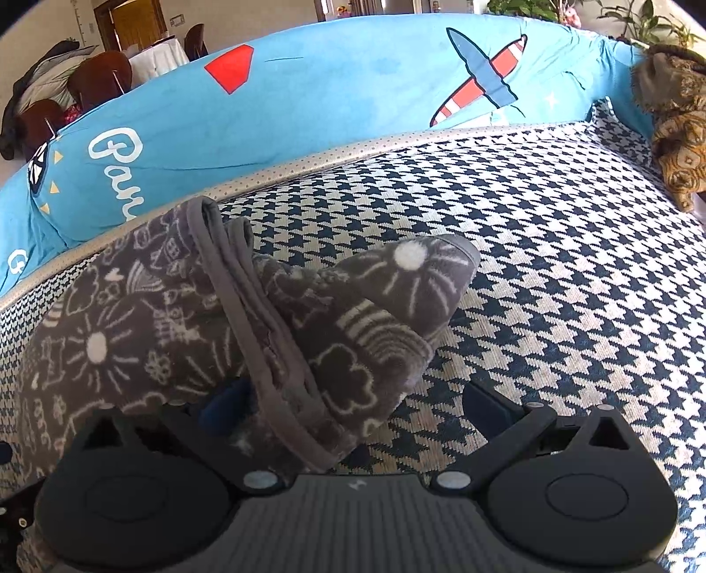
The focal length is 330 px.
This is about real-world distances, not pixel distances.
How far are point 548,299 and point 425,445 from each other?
0.122 meters

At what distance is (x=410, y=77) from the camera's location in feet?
1.032

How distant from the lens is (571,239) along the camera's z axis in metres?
0.215

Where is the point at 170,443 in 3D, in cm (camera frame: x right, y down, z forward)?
(-4.9, 3.7, 7.2)

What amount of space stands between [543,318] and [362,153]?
0.844ft

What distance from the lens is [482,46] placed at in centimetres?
29.6

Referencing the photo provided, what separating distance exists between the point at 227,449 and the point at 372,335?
0.310 ft

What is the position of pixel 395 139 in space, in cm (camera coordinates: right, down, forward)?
(4.5, -19.0, 34.0)

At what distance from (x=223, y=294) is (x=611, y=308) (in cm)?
23.9

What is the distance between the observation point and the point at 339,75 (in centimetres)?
30.5

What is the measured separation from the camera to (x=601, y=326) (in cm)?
16.7

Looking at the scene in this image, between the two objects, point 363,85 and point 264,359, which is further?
point 363,85

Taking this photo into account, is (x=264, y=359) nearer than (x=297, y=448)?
No

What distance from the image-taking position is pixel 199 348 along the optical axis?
0.141 meters

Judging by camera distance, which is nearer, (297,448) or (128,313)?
(297,448)

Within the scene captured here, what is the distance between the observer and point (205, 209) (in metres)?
0.184

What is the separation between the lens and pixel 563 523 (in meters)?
0.038

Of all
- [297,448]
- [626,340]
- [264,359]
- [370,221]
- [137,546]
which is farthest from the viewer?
[370,221]

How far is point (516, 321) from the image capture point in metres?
0.184

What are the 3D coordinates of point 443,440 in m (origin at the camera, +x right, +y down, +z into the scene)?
(0.043, 0.066, 0.149)

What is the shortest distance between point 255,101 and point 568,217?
34.0cm

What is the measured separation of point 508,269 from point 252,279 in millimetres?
165

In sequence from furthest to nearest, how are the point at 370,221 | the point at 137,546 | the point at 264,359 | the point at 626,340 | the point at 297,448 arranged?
the point at 370,221 > the point at 626,340 > the point at 264,359 > the point at 297,448 > the point at 137,546
